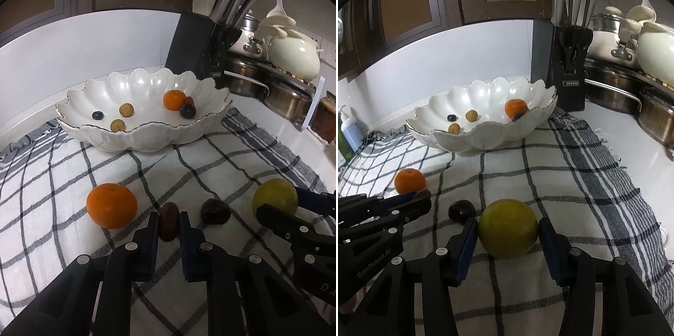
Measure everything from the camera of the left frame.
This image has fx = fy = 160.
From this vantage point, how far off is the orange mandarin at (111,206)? 12.3 centimeters
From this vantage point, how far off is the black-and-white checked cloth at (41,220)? 13.8 centimeters
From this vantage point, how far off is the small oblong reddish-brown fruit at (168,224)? 11.2 centimeters
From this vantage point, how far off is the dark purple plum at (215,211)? 13.6 centimeters
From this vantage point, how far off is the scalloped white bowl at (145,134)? 14.9 centimeters
